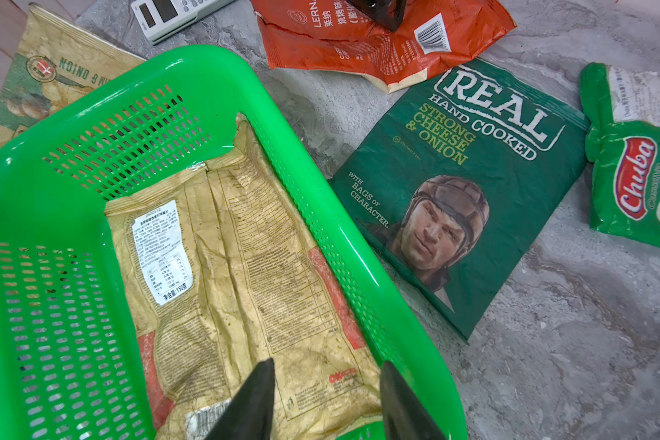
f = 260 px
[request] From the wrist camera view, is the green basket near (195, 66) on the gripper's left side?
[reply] yes
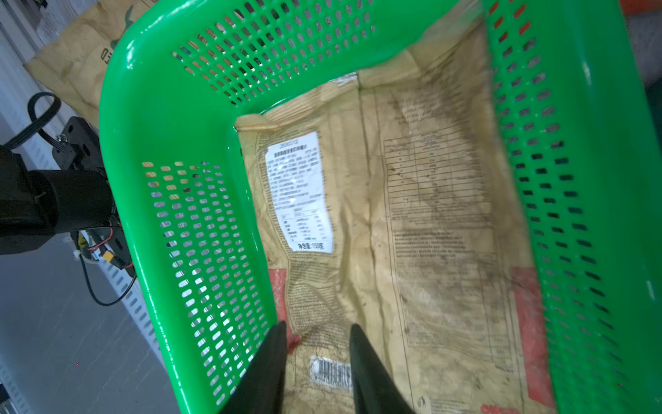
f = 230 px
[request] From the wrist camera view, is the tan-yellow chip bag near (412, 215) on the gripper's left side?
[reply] no
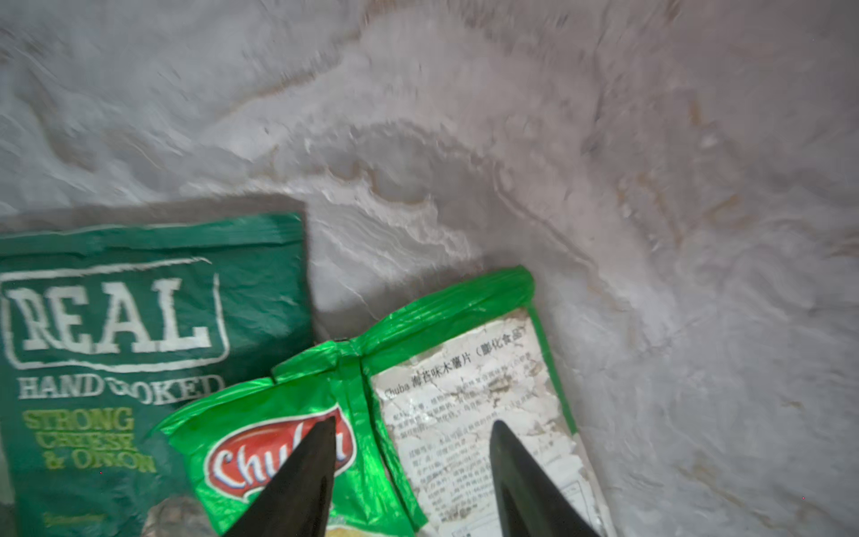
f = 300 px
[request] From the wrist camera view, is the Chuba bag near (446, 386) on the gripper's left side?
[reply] no
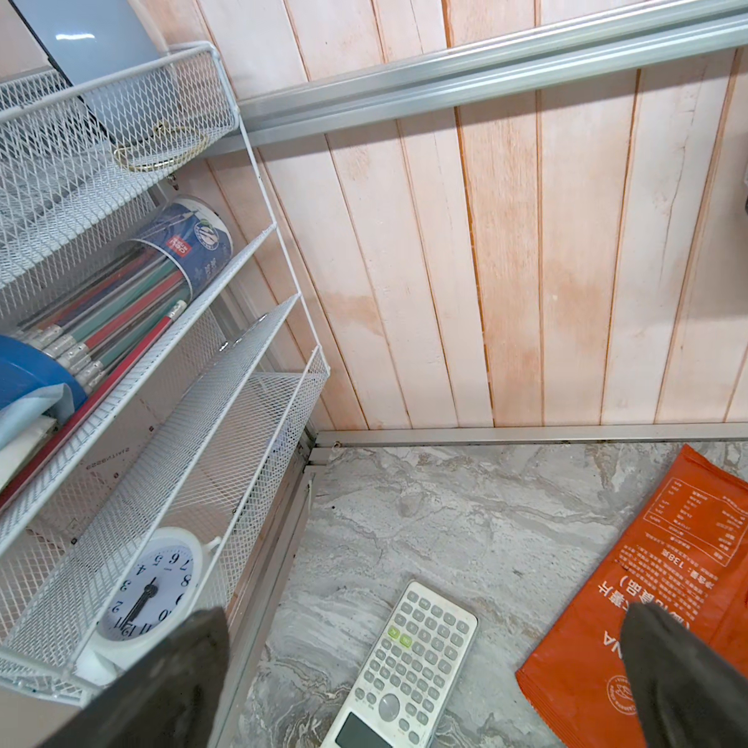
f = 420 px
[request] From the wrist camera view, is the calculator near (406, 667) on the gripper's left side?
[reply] yes
